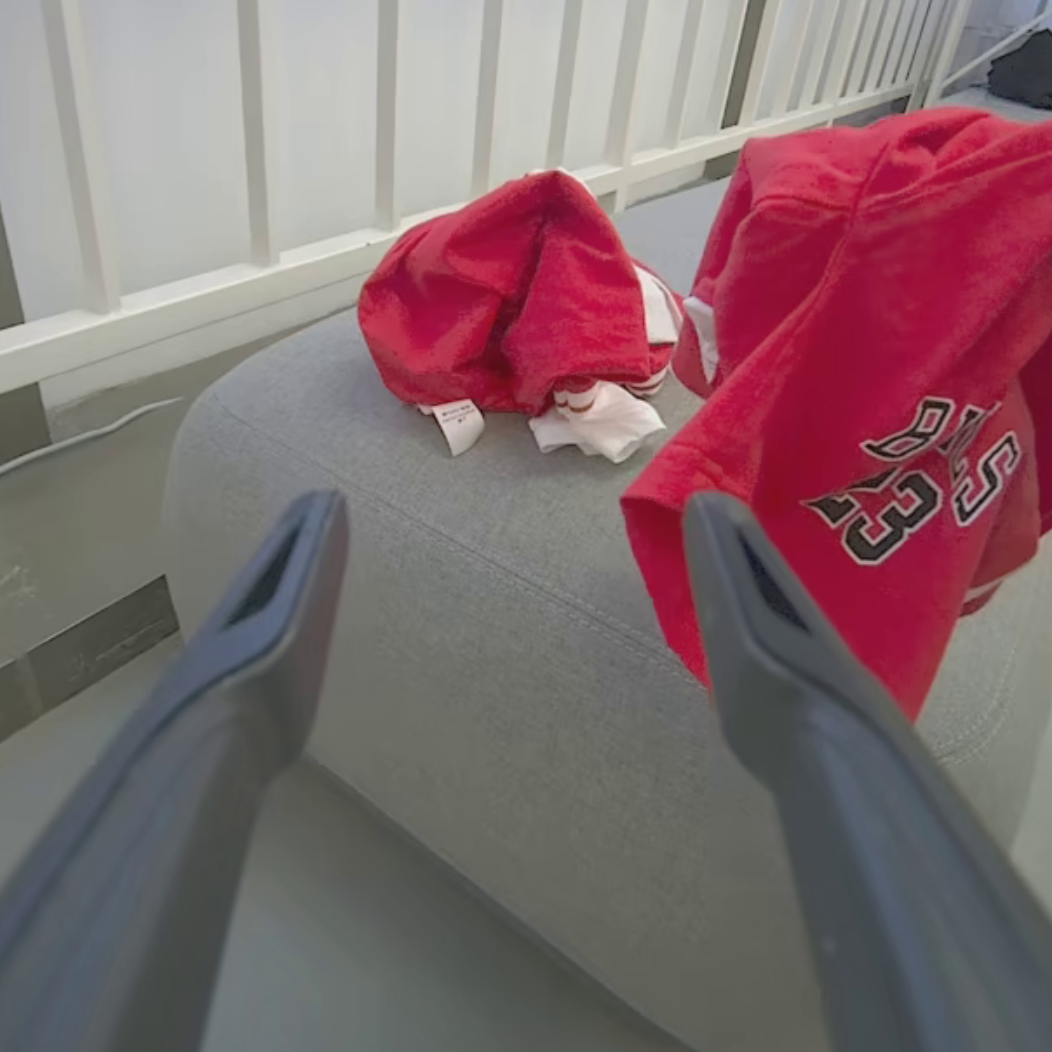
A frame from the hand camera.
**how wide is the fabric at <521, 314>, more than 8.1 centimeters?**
yes

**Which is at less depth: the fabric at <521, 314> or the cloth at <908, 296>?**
the cloth

